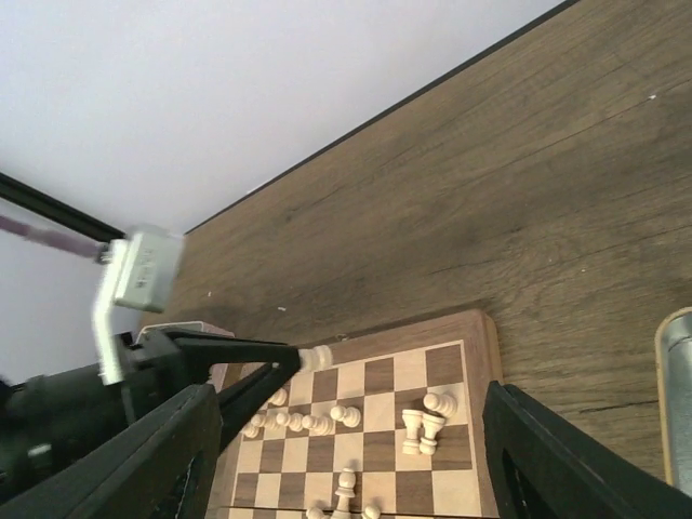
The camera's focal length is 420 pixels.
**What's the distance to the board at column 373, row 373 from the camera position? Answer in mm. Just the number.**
371

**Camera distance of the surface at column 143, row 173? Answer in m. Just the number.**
0.72

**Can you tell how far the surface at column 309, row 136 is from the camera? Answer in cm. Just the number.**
65

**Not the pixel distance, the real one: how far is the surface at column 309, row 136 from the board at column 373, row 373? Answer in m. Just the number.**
0.41

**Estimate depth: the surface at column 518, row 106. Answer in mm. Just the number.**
431

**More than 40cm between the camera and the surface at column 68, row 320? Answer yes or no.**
Yes.

